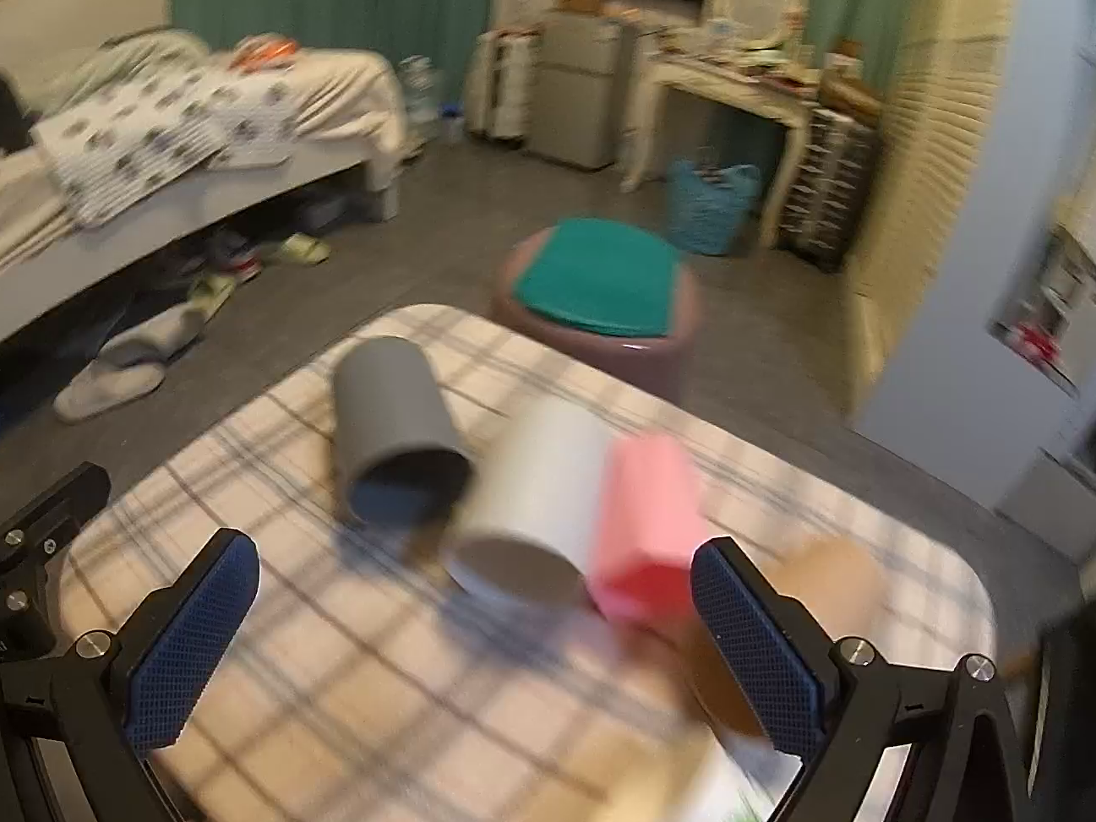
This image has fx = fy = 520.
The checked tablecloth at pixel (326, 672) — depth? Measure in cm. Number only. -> 22.1
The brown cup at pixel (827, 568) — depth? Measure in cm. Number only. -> 19.6
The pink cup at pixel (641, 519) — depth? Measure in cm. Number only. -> 23.8
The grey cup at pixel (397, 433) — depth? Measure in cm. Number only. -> 25.3
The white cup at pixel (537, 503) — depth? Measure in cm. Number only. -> 23.0
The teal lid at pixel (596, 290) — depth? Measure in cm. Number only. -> 60.3
